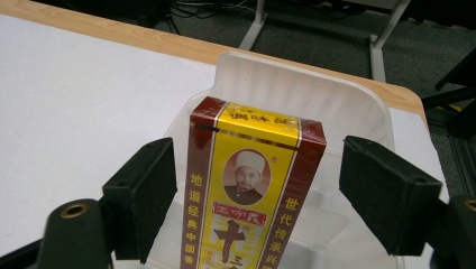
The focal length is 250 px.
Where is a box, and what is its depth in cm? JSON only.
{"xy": [256, 148], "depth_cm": 10.8}
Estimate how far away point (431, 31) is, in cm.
173.7
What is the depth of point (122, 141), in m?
0.243
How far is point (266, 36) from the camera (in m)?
1.519
